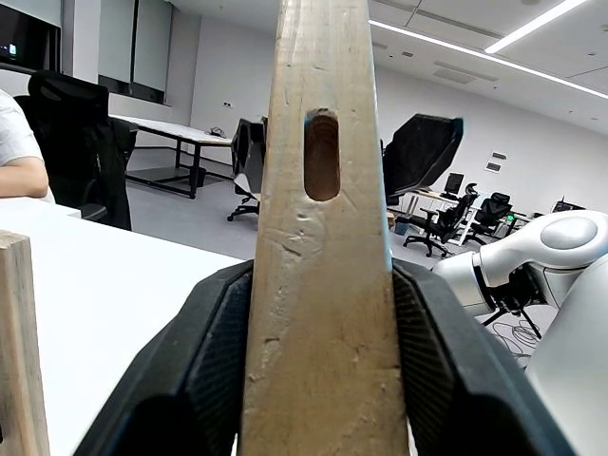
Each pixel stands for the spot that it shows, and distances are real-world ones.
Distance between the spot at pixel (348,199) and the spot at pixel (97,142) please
150.0 centimeters
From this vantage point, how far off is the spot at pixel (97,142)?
120.1 centimeters
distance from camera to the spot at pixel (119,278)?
53.0 centimeters
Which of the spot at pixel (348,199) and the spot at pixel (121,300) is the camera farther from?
the spot at pixel (121,300)
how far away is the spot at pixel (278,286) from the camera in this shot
7.7 centimeters
